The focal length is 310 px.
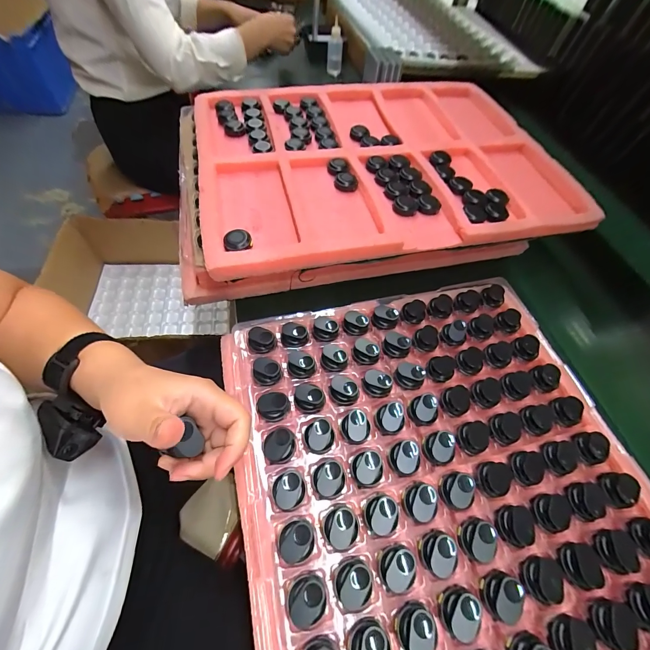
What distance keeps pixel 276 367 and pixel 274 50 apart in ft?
2.53

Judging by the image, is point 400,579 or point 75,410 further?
point 75,410

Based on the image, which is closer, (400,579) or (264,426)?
(400,579)

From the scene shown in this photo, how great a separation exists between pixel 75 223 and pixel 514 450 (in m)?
1.03

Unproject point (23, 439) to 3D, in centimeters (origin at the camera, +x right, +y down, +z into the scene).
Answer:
(-21.3, 8.1, 22.0)

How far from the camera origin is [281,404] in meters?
0.29

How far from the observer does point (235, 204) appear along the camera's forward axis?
0.38m

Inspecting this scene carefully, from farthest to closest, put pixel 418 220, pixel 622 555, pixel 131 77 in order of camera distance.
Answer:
pixel 131 77, pixel 418 220, pixel 622 555

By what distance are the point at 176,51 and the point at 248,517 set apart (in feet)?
2.47

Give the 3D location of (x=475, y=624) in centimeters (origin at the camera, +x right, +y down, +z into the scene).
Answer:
(10.7, 21.4, 22.2)

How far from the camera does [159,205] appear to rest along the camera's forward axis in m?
0.91

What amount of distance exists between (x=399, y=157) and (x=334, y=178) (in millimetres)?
102

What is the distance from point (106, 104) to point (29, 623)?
920 millimetres

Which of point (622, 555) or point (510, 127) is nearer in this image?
point (622, 555)

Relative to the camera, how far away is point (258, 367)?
1.034ft

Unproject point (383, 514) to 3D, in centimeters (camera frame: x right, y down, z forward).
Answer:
(4.8, 15.4, 25.4)

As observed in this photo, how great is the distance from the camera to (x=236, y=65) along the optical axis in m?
0.61

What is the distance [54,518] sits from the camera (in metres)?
0.27

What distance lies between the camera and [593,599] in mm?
245

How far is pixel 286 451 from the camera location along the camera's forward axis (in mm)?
280

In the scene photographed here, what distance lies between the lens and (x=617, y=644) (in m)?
0.22

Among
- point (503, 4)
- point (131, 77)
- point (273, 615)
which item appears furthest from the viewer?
point (503, 4)

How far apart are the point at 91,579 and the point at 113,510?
51 mm
